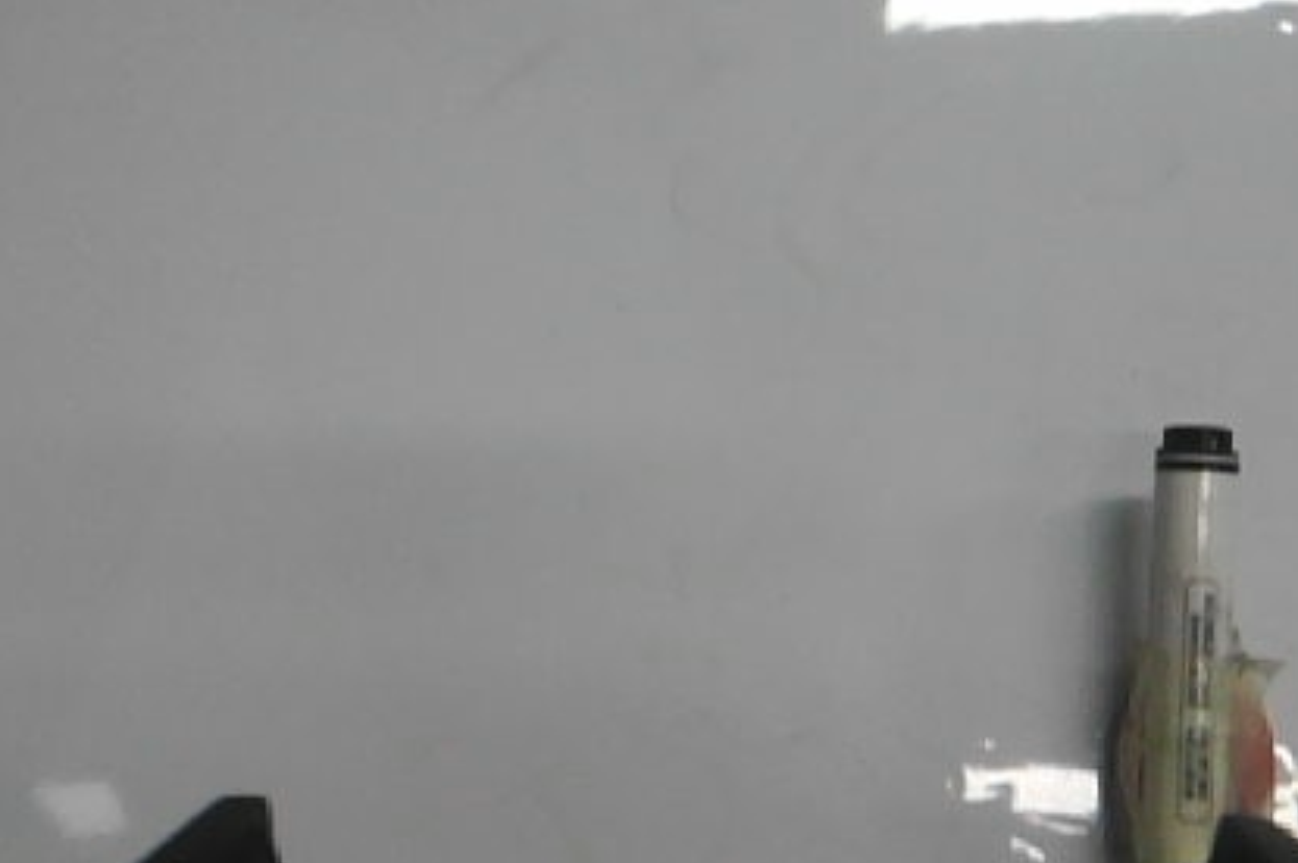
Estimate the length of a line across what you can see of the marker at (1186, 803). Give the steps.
Physical size ≈ 2.9 cm
Endpoints: (1124, 803), (1268, 803)
Apparent size = 1268 − 1124 = 144 px
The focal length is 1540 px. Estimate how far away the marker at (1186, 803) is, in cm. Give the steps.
Distance from the camera = focal length × physical size / apparent size = 1540 × 2.9 / 144 = 31.0 cm
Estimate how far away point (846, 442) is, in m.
0.318
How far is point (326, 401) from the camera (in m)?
0.321
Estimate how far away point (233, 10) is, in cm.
33.0
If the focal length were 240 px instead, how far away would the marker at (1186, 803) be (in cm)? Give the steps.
Distance from the camera = focal length × physical size / apparent size = 240 × 2.9 / 144 = 4.8 cm
